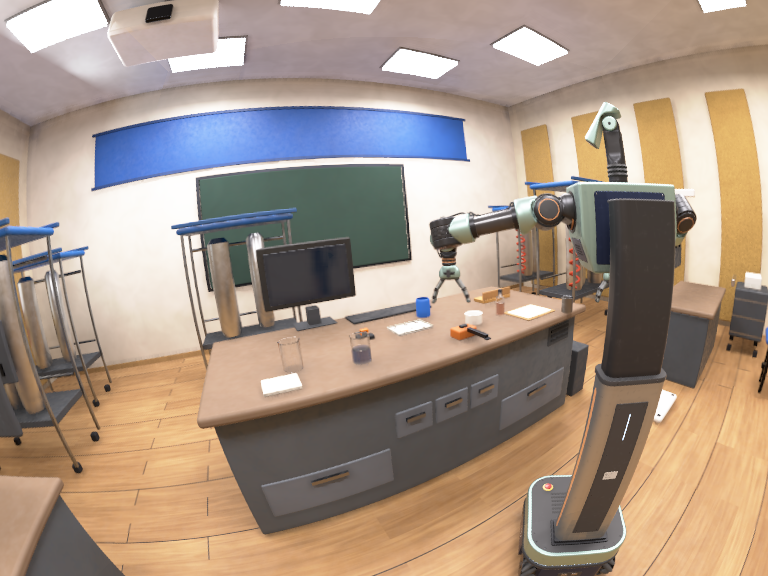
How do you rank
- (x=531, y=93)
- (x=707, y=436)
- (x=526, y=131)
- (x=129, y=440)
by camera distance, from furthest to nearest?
(x=526, y=131), (x=531, y=93), (x=129, y=440), (x=707, y=436)

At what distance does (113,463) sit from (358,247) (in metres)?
3.903

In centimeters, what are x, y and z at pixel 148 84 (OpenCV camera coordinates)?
(-304.5, -263.1, 274.3)

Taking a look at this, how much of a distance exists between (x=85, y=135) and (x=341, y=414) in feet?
15.829

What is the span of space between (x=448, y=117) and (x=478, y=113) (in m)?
0.779

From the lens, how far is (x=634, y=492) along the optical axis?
1072 millimetres

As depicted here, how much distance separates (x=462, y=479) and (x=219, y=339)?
8.271ft

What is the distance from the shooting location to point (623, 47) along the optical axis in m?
2.485

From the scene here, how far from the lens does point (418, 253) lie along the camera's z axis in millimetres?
4985

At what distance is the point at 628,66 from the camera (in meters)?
2.924

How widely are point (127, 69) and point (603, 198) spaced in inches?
177.58

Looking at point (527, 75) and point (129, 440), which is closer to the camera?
point (129, 440)

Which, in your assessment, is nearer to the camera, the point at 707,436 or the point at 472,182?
the point at 707,436

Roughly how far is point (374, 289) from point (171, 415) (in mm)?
3243

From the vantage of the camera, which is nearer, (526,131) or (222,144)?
(222,144)

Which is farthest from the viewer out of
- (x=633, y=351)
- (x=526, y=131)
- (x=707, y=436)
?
(x=526, y=131)

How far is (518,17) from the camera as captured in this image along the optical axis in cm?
241.1

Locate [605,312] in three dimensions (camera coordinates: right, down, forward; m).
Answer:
(3.119, 0.345, 3.753)

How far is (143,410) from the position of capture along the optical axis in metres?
2.299

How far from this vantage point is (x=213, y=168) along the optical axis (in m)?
3.540

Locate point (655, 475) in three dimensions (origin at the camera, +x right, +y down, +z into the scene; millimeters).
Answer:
(1526, 1054, 1111)

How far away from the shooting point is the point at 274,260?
1881mm

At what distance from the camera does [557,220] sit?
795 mm
